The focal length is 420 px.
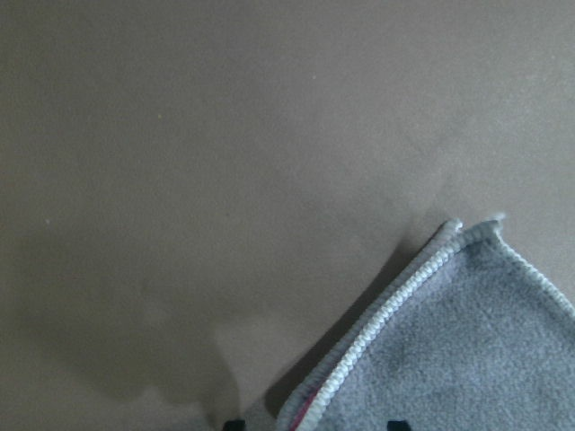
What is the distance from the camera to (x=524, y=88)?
0.18m

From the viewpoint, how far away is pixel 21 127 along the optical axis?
140mm

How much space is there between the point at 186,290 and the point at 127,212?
0.04 m

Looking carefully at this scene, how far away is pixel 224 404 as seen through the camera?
0.16m

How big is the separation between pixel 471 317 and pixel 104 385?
0.479 feet

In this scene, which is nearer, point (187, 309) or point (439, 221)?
point (187, 309)

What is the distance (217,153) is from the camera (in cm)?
15.5

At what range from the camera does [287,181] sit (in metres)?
0.16

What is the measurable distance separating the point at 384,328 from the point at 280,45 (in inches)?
4.63

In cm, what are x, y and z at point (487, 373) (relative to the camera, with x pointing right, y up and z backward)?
(8.5, -6.7, -17.8)

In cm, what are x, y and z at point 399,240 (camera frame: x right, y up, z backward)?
(4.6, -0.9, -17.2)

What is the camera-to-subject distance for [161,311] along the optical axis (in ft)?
0.50

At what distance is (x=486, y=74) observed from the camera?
178mm

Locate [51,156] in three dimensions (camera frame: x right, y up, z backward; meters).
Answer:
(-0.081, 0.021, -0.142)

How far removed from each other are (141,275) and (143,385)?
0.04 metres

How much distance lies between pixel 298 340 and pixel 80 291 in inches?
3.22

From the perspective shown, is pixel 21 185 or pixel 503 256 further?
pixel 503 256

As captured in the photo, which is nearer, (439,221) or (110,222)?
(110,222)

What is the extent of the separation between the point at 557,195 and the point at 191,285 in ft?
0.54

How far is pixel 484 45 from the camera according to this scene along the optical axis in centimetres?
17.8

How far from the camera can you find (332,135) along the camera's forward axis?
16.4cm
